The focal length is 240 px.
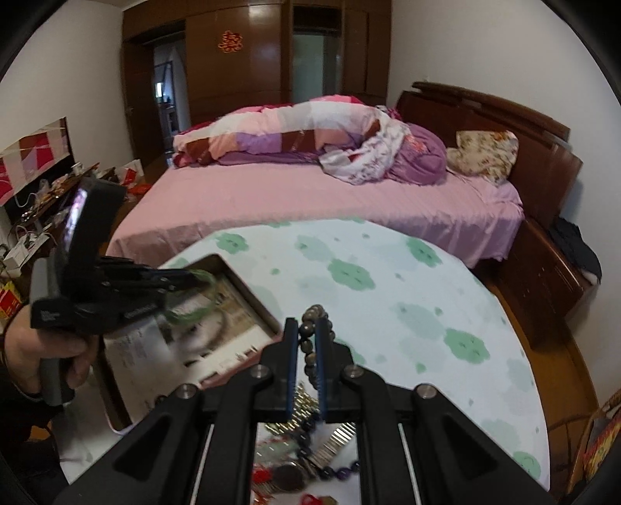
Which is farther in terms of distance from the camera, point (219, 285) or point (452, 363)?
point (219, 285)

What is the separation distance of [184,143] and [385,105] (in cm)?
290.1

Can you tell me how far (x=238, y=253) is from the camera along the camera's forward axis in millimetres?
351

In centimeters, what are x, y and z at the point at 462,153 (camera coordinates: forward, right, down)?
(107.1, 95.3, -66.9)

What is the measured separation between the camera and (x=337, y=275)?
322 mm

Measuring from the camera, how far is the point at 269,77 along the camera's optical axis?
7.458 feet

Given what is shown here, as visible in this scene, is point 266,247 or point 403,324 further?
point 266,247

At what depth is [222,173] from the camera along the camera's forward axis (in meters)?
1.006

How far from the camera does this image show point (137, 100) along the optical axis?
2.095 metres

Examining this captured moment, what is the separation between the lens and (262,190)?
851 mm

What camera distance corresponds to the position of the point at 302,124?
36.44 inches

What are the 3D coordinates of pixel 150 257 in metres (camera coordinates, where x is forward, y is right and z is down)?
(0.721, -0.542, -0.027)

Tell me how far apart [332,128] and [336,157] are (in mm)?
142

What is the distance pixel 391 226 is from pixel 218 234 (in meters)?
0.606

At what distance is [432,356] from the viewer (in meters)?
0.228

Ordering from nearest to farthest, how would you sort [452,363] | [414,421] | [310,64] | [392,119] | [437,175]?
[414,421], [452,363], [437,175], [392,119], [310,64]

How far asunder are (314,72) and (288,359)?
13.419 feet
